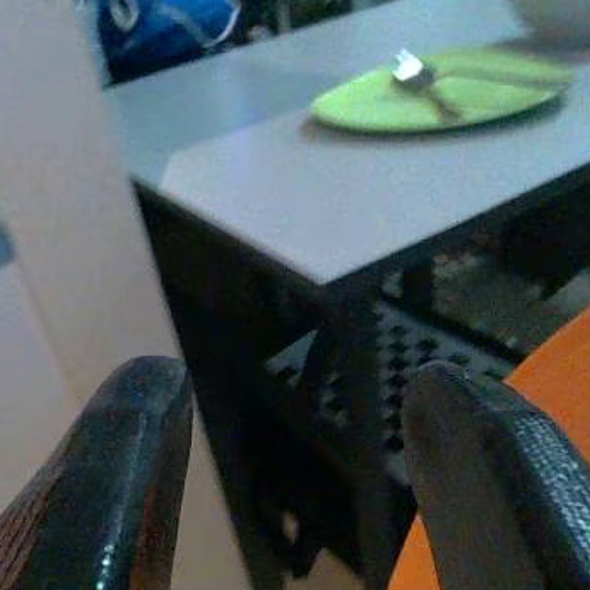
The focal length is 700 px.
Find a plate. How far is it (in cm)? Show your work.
Location: (370, 105)
Opposite edges: (314, 115), (566, 68)
Span in the image = √((566 − 314)² + (115 − 68)²) = 256 px
Physical span ≈ 23.9 cm
Distance from the camera = focal length × physical span ÷ span in the image = 700 × 23.9 ÷ 256 = 65.4 cm
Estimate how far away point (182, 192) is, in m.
0.602
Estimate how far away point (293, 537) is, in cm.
112.9
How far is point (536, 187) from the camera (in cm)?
48.6
